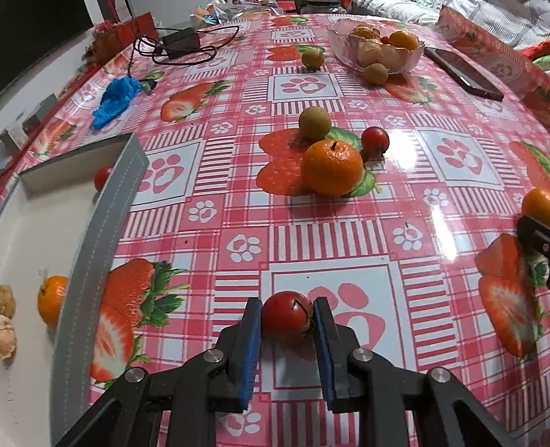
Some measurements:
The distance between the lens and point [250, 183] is 7 in.
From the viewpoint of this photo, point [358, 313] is 5 in away.
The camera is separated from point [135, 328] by 5 in.
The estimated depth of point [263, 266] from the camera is 6 in.
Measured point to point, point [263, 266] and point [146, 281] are 3 in apart.
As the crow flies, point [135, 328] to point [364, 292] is 5 in.
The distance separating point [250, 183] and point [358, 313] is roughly 4 in.
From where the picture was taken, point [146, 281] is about 6 in away.
